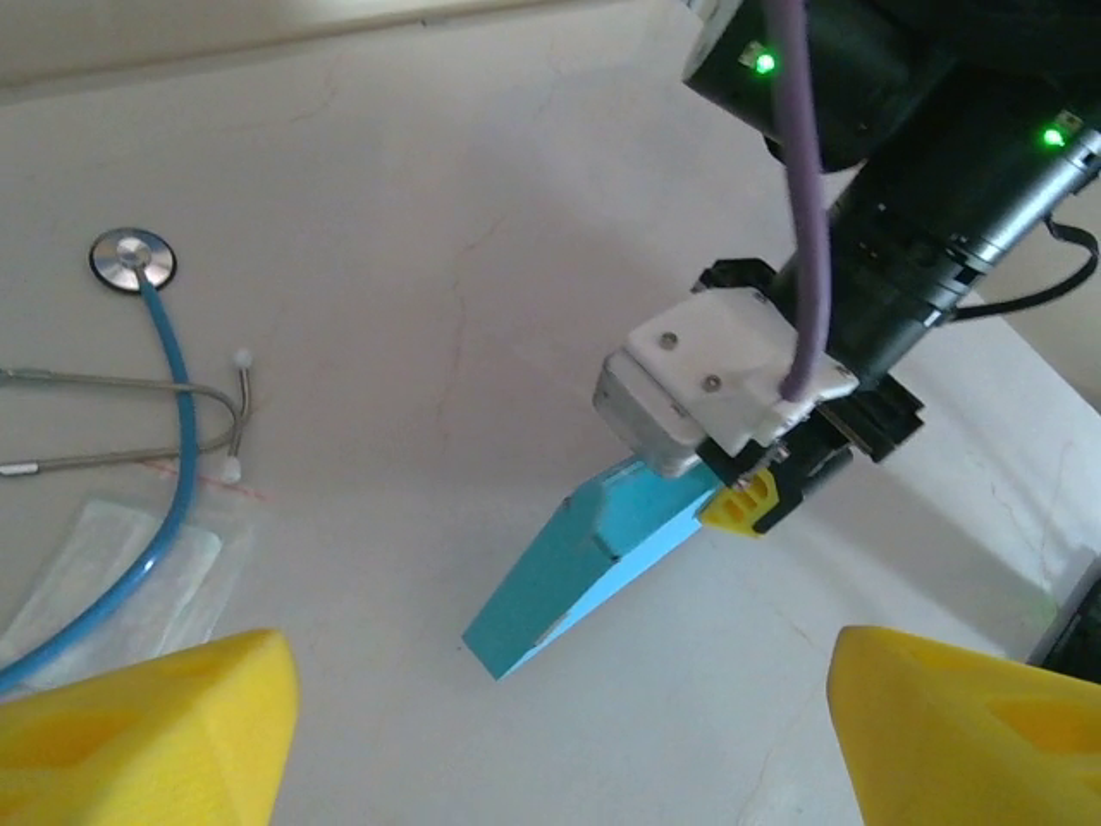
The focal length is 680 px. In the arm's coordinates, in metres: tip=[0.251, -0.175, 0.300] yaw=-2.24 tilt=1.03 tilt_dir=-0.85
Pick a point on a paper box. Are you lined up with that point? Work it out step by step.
Paper box: pixel (566, 580)
Where the gripper would land if lowered straight down: (393, 784)
Error right in the image ≈ 0.044 m
Error up in the image ≈ 0.060 m
Image right, in the arm's axes = (cos(yaw), sin(yaw)) = (cos(-2.24), sin(-2.24)) = (-0.620, -0.784)
Image up, in the arm's axes = (-sin(yaw), cos(yaw)) = (0.784, -0.620)
Move = error right × image right + error up × image up = 0.044 × (-0.620, -0.784) + 0.060 × (0.784, -0.620) = (0.020, -0.072) m
New position = tip + move = (0.251, -0.175) + (0.020, -0.072) = (0.271, -0.247) m
Distance to move = √(0.020² + (-0.072)²) = 0.075 m
Lined up (within 0.02 m)? 0.075 ≥ 0.02, so no
